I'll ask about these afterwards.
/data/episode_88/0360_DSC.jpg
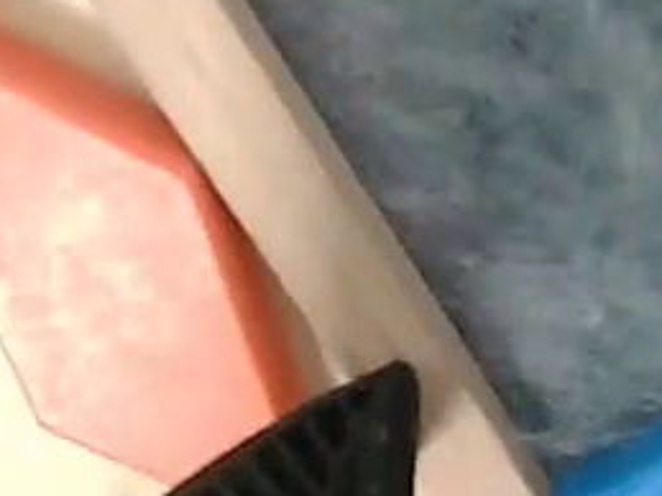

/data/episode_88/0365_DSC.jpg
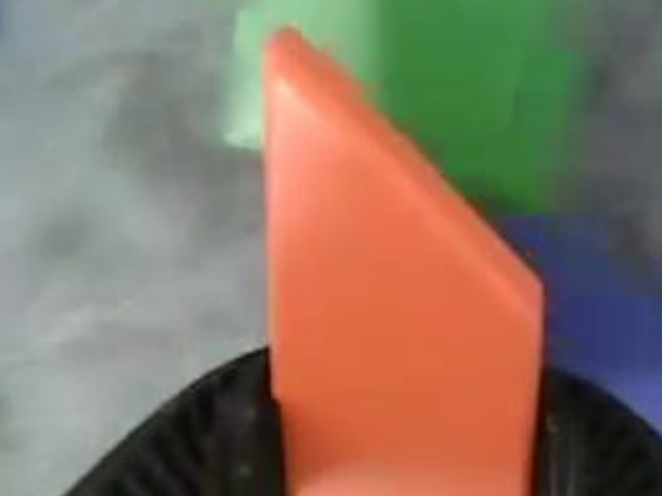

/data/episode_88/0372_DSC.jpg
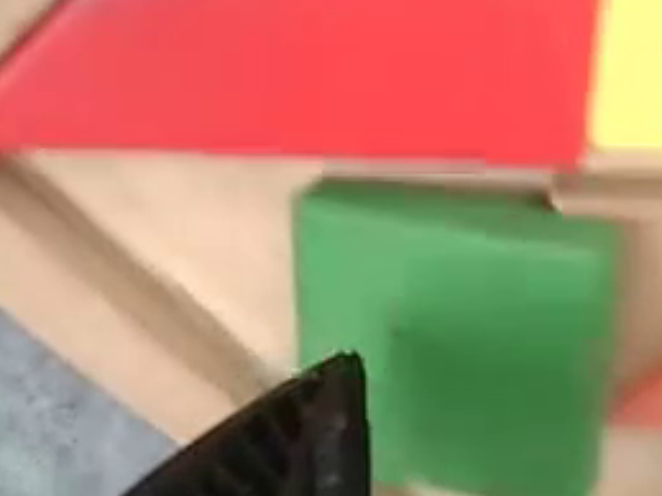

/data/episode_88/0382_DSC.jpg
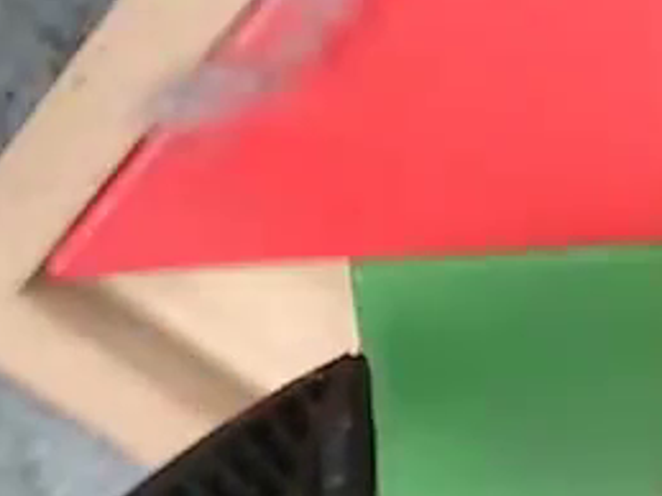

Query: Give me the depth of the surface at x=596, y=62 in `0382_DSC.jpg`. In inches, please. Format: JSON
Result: {"answer_in": 4.2}
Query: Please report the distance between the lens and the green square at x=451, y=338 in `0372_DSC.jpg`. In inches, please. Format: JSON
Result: {"answer_in": 5.0}
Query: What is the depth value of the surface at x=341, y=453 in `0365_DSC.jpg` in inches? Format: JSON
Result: {"answer_in": 4.8}
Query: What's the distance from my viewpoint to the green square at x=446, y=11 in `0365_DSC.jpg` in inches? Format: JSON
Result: {"answer_in": 4.7}
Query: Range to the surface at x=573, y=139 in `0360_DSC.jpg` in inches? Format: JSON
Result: {"answer_in": 4.3}
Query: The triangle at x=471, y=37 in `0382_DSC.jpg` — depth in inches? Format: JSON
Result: {"answer_in": 4.3}
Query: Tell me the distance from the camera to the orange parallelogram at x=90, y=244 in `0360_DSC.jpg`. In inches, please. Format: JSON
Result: {"answer_in": 4.7}
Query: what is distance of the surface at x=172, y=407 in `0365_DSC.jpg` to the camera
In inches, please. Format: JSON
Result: {"answer_in": 4.6}
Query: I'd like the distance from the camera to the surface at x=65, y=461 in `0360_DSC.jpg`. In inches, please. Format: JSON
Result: {"answer_in": 5.4}
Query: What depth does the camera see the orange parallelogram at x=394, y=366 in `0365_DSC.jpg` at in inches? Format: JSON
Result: {"answer_in": 4.5}
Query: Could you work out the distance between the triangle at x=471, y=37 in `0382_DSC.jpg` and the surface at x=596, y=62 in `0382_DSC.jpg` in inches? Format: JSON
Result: {"answer_in": 0.5}
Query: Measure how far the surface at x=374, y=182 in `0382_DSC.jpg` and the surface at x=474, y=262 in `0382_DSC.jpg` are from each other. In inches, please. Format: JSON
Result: {"answer_in": 0.5}
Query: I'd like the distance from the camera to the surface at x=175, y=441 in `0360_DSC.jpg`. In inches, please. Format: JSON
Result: {"answer_in": 5.1}
